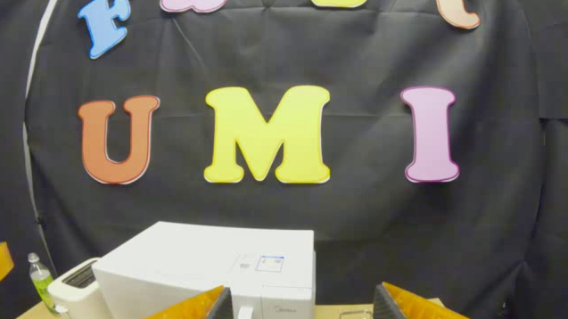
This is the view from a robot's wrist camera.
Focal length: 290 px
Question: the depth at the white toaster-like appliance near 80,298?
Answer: 15.2 inches

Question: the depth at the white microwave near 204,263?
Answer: 18.6 inches

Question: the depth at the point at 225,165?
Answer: 29.6 inches

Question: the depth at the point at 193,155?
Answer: 28.7 inches

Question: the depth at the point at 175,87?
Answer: 28.1 inches

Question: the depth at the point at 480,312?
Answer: 27.1 inches

